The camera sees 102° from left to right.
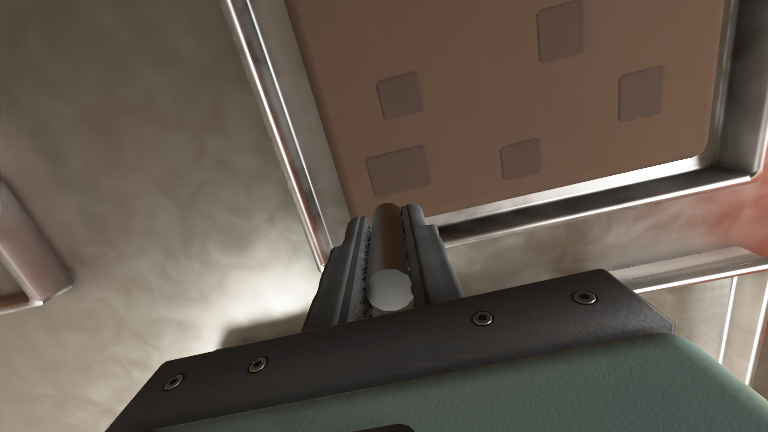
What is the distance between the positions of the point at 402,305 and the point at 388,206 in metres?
0.080

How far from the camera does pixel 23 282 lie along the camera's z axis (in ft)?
1.415

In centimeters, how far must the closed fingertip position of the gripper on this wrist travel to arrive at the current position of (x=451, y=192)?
20.8

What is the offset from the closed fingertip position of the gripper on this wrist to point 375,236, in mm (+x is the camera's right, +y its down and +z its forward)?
(-7, 3, -27)

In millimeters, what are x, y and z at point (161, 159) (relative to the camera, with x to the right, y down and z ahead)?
(-301, -77, 423)

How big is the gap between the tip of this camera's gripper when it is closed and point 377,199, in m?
0.195

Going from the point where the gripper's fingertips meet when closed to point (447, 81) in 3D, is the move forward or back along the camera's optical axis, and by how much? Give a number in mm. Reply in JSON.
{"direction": "forward", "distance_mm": 145}

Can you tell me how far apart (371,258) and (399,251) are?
0.042 feet

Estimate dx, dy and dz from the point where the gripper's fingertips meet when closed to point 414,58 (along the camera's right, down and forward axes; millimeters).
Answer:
(29, -171, 138)

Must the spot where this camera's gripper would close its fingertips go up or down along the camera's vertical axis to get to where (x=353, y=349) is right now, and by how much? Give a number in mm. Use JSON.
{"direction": "down", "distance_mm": 21}

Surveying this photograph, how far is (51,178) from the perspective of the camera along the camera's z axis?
43.3 centimetres

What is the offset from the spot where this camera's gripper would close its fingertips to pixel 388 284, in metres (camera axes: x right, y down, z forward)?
(-0.001, 0.020, -0.061)

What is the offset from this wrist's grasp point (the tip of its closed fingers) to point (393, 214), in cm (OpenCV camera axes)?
(0.3, -0.9, -0.3)

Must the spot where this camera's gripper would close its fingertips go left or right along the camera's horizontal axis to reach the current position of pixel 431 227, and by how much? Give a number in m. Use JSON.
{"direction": "right", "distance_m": 0.019}

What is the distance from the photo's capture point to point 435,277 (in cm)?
10.3

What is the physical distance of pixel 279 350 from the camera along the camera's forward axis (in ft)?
0.238

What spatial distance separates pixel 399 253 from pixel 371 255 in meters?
0.014

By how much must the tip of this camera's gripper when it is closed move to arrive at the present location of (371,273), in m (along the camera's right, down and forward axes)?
(-0.008, 0.015, -0.060)

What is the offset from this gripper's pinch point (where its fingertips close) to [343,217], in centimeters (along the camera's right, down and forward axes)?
(-5.9, -0.6, 25.2)

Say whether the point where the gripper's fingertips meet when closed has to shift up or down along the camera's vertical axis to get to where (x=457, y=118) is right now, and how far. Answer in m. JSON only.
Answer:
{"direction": "up", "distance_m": 0.115}
